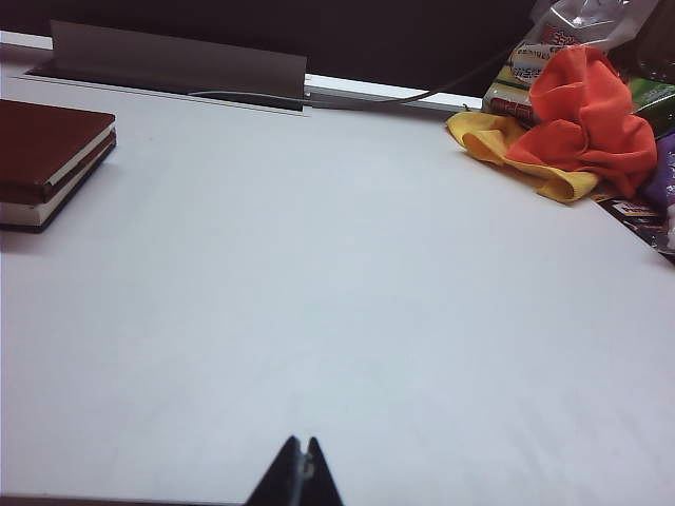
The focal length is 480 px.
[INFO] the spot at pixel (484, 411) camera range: 284mm
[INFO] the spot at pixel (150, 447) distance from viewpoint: 234mm
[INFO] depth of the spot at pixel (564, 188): 564mm
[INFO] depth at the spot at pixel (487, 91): 702mm
